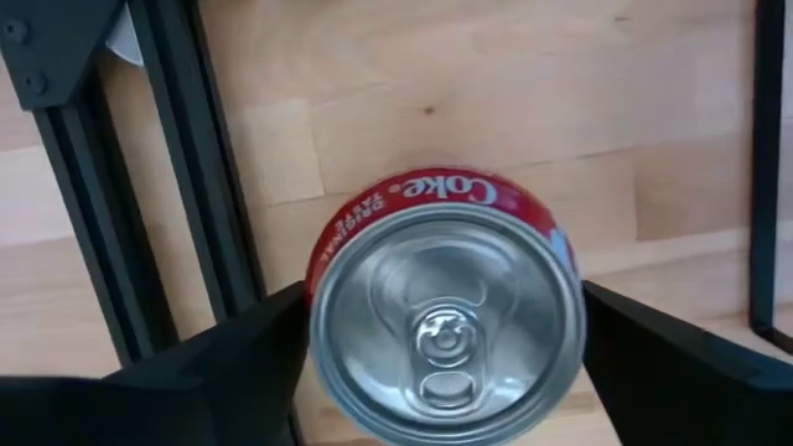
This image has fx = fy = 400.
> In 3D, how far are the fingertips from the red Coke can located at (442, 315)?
3.1 cm
